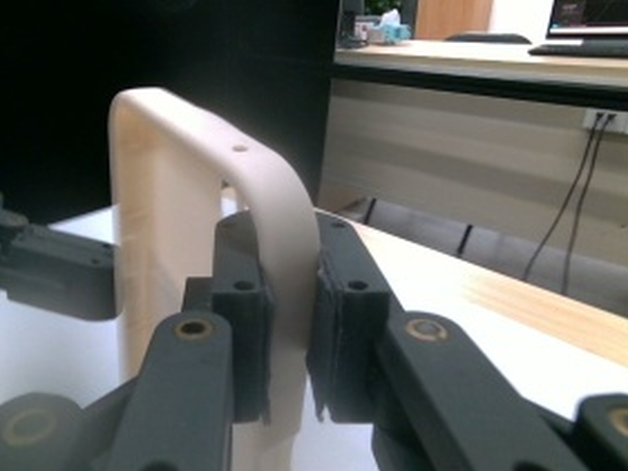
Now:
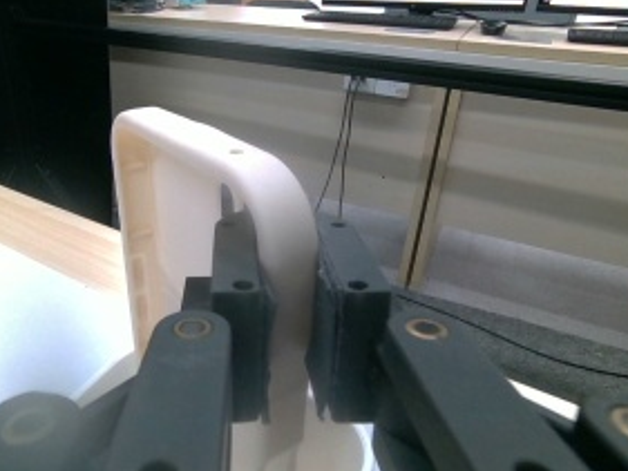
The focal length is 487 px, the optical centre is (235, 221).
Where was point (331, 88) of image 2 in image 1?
[567, 126]
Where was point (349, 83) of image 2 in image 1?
[594, 122]
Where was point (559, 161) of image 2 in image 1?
out of view
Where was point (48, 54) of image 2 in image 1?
[268, 87]
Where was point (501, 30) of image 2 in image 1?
out of view
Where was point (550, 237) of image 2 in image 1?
out of view
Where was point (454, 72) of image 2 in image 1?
out of view
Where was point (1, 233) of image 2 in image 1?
hidden
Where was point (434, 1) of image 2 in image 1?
out of view
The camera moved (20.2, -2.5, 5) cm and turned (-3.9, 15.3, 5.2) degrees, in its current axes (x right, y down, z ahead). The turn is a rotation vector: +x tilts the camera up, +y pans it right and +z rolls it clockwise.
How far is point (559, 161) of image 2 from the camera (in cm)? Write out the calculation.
Match in image 1: out of view, so can't triangulate
Estimated depth ~ 114.1 cm
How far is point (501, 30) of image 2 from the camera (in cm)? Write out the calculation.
Match in image 1: out of view, so can't triangulate
Estimated depth ~ 121.1 cm
